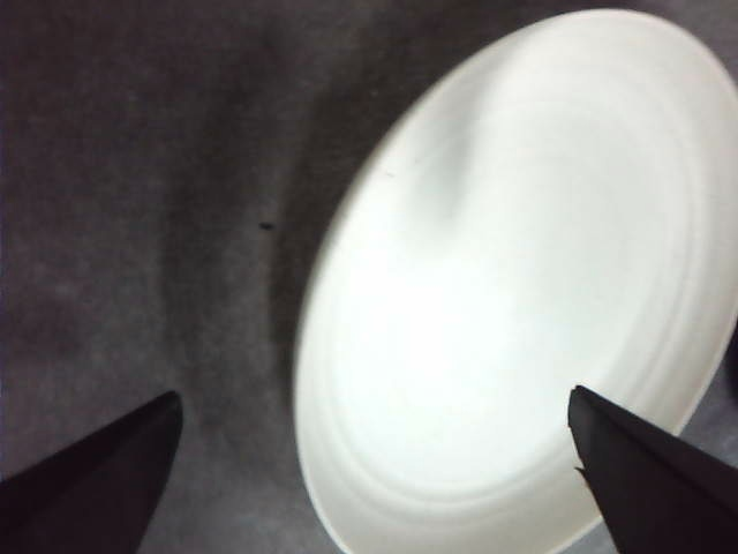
- Depth of point x=414, y=484 from the viewer? Reply in plain English.
- Close to 199 mm.
- Depth of point x=453, y=455 from the viewer? Reply in plain English.
- Close to 208 mm.
- Depth of point x=667, y=147 from the viewer? Reply in plain English.
- Close to 210 mm.
